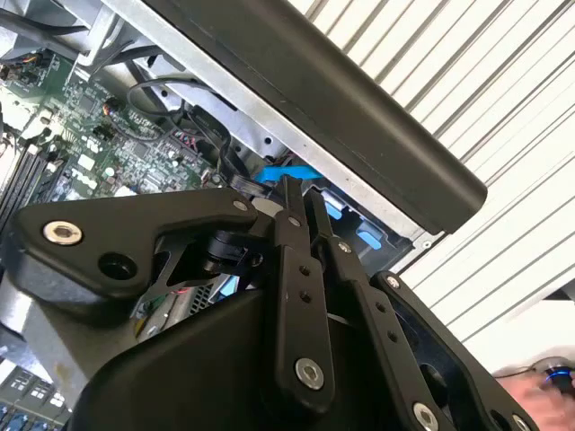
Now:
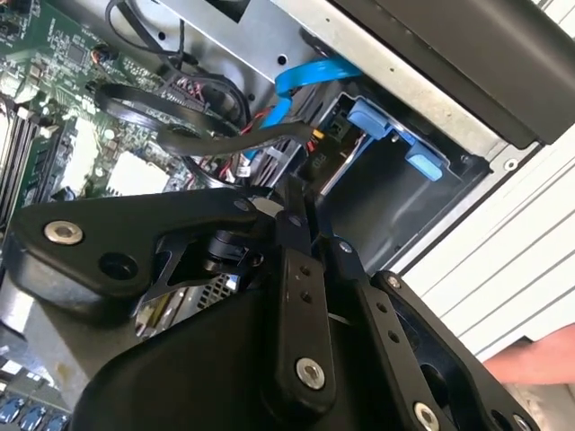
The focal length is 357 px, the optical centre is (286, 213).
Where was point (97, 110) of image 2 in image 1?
[100, 150]
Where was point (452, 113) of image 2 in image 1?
[387, 209]
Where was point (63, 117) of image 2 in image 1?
[67, 152]
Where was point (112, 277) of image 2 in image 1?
on the gripper
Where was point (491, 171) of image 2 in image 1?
[414, 248]
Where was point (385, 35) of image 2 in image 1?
[343, 158]
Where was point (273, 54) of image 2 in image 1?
[262, 135]
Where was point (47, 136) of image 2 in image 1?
[52, 170]
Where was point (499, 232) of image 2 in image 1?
[438, 270]
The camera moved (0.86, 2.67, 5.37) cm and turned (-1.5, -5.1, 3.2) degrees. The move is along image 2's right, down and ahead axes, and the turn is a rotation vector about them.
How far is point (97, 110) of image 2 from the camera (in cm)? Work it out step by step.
In image 1: (100, 150)
Lens distortion: small
Without the rotation = (100, 150) rotated by (1.5, 5.1, -3.2) degrees = (135, 152)
Shift in y = 152 - 110 = 42 px
Pixels from centre = 152 - 213 = -61 px
Depth = (focal length * move down - pixels from centre * move ahead) / shift = (357 * 2.67 - (-61) * 5.37) / 42 = (953.19 - (-327.57)) / 42 = 1280.76 / 42 = 30.5 cm
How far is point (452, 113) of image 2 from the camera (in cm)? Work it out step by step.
In image 1: (387, 209)
Lens distortion: small
Without the rotation = (387, 209) rotated by (1.5, 5.1, -3.2) degrees = (422, 193)
Shift in y = 193 - 113 = 80 px
Pixels from centre = 193 - 213 = -20 px
Depth = (focal length * move down - pixels from centre * move ahead) / shift = (357 * 2.67 - (-20) * 5.37) / 80 = (953.19 - (-107.4)) / 80 = 1060.59 / 80 = 13.3 cm
